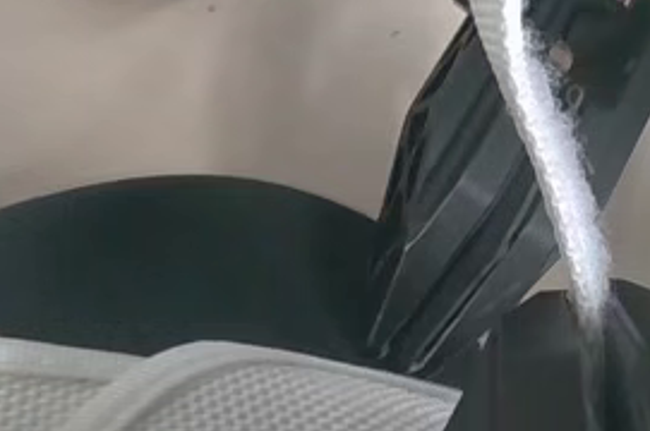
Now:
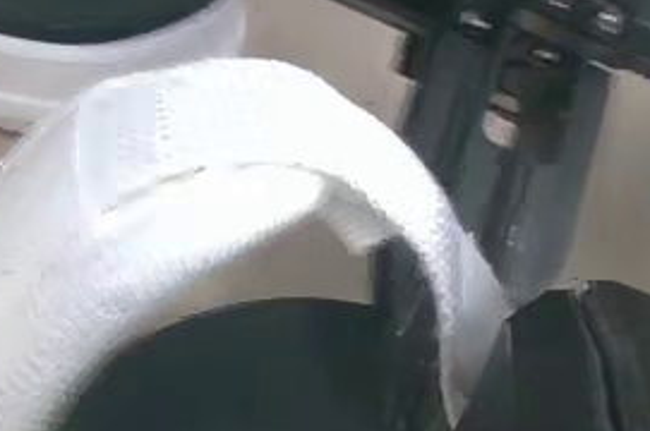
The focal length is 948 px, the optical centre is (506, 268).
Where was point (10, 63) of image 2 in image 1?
out of view
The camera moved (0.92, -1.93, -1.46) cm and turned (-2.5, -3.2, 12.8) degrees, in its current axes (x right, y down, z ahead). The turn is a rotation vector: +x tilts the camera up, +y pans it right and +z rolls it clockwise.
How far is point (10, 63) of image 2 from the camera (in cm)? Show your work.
Match in image 1: out of view, so can't triangulate
Depth ≈ 18.5 cm
